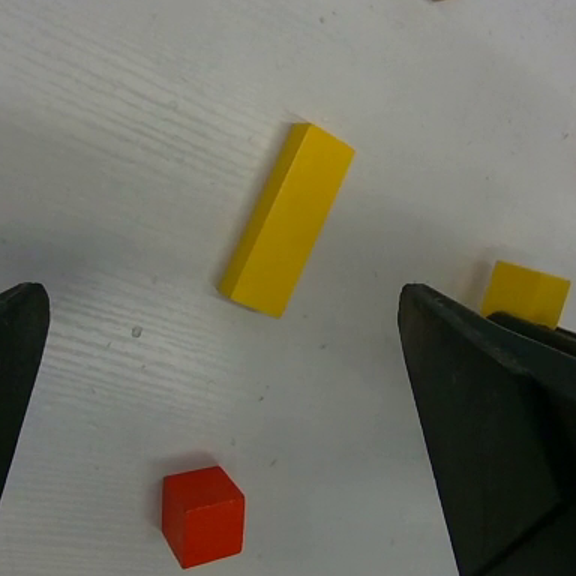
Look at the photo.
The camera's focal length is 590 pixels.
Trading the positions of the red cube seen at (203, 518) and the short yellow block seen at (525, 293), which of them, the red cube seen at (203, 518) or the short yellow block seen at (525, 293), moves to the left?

The short yellow block

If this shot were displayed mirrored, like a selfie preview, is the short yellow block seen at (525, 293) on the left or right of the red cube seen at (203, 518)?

Left

